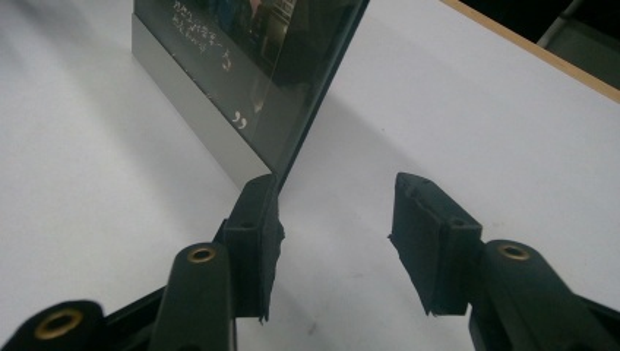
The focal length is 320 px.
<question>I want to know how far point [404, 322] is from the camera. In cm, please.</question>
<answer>14.4</answer>
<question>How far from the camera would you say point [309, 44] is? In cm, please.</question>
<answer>11.1</answer>
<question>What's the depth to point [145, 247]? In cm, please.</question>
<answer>14.1</answer>
